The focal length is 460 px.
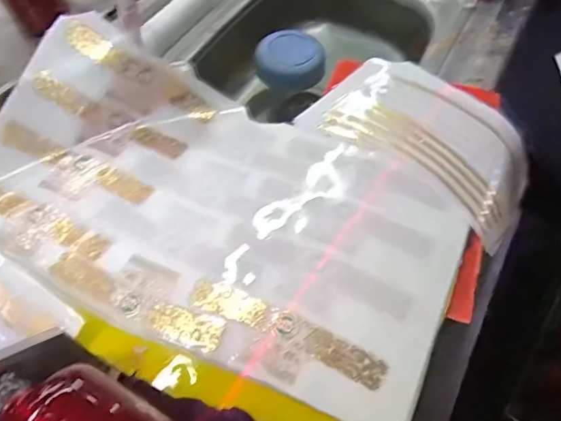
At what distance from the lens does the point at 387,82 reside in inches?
22.95

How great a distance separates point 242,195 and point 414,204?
183mm

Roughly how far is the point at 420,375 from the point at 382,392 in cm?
3.5

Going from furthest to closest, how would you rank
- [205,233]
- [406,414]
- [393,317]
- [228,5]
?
[228,5] → [205,233] → [393,317] → [406,414]

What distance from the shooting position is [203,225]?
1.580ft

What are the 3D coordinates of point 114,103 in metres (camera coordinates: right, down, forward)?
(-0.191, -0.123, 0.538)

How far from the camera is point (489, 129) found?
540 millimetres

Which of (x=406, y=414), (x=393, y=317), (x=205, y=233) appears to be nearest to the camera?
(x=406, y=414)

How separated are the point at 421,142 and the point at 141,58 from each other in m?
0.333

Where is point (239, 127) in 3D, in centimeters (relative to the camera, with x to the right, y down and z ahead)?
(-4.8, -10.0, 55.4)

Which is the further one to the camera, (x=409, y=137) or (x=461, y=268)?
(x=409, y=137)

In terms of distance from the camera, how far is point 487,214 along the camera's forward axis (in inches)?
18.87

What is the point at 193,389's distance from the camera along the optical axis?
1.285ft

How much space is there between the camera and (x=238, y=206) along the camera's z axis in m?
0.486

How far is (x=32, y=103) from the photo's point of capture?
51.8 cm

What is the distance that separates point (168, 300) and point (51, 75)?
281 millimetres

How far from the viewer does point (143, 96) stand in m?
0.543

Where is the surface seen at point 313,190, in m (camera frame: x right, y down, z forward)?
(0.035, -0.021, 0.488)

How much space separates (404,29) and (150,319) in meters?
0.694

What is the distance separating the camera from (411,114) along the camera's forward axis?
0.555 metres

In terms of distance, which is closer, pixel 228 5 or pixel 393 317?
pixel 393 317

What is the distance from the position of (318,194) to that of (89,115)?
28.1cm

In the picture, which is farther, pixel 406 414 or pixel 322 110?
pixel 322 110
